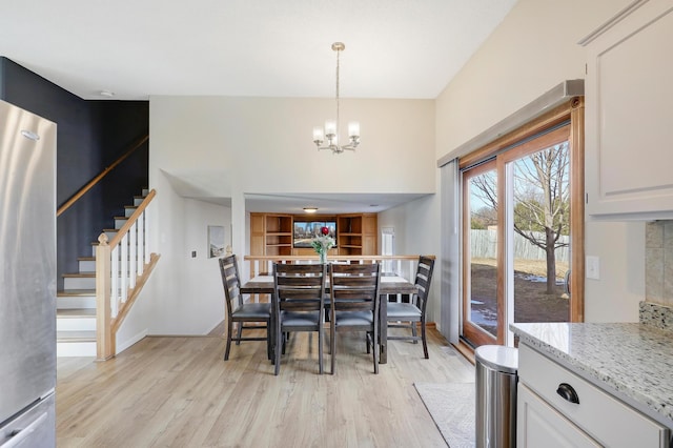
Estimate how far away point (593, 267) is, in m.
1.83
